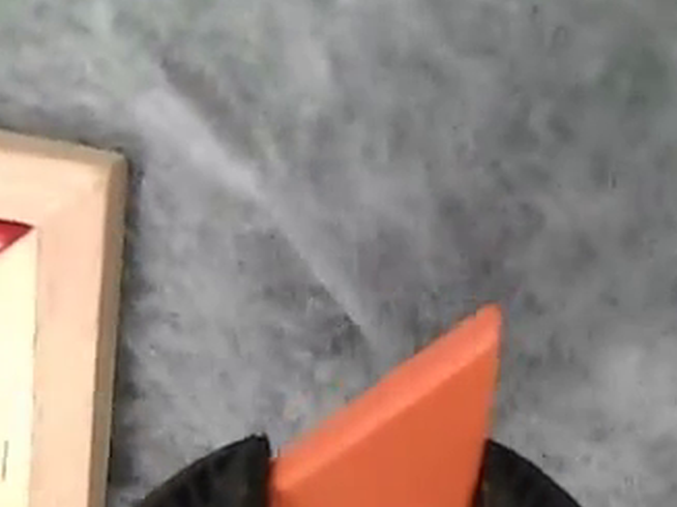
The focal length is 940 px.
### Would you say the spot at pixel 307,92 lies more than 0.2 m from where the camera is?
No

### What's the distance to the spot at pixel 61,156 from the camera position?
0.140 m

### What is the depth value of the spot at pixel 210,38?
0.139 m

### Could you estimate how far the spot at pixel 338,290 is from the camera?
0.149 m

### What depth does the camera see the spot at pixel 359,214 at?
0.145 m

